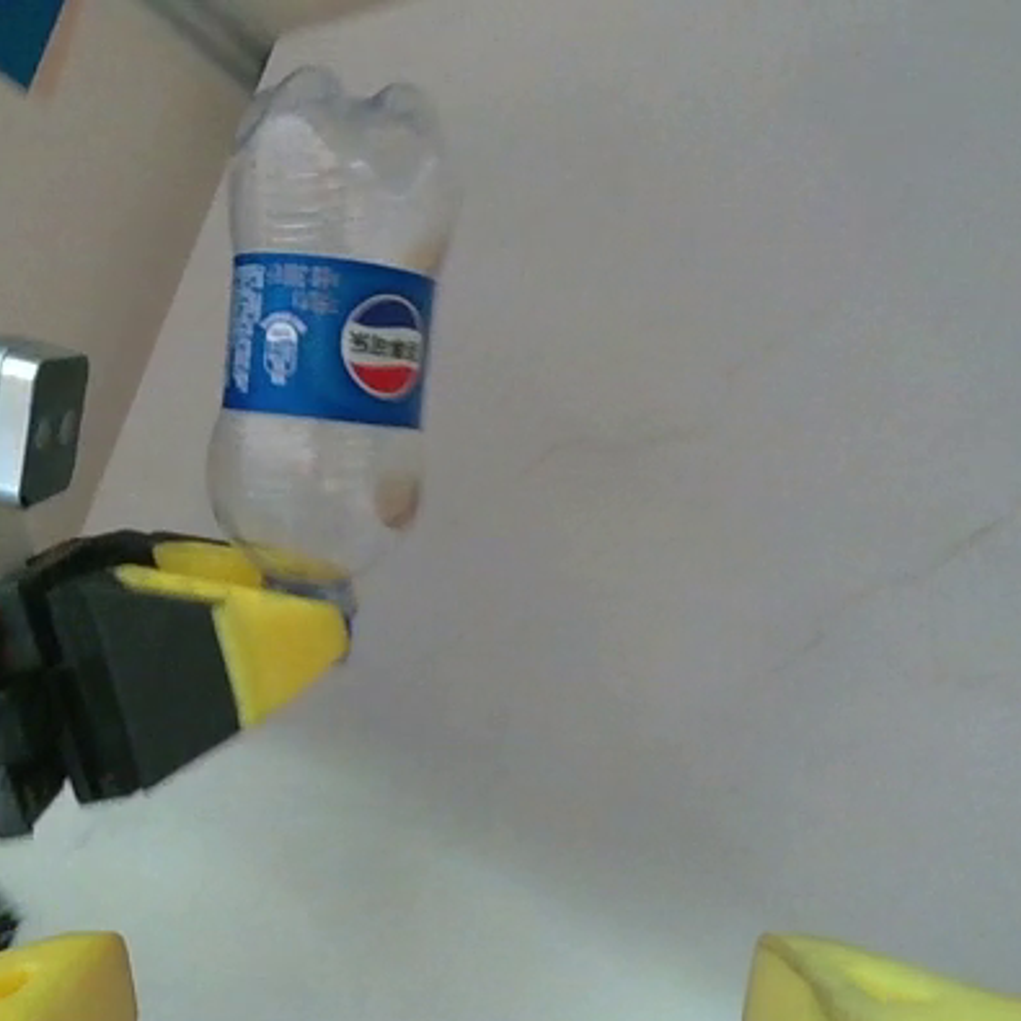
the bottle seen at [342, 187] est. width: 5.2cm
